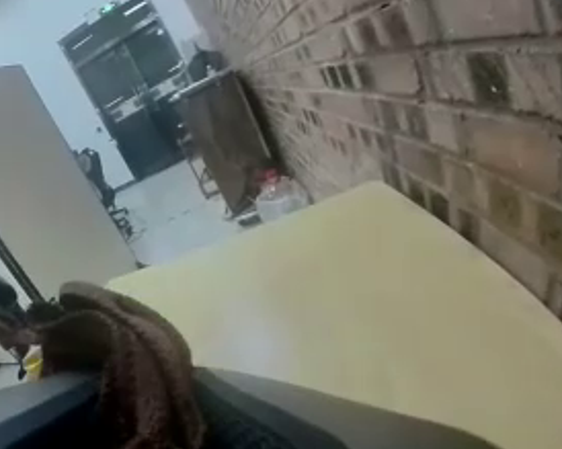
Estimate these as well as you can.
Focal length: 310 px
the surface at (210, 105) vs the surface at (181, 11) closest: the surface at (210, 105)
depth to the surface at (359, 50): 45.9 centimeters
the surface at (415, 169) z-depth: 48.3 centimeters
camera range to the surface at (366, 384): 28.5 centimeters
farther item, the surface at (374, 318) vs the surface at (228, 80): the surface at (228, 80)
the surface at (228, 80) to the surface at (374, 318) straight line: 178.3 centimeters
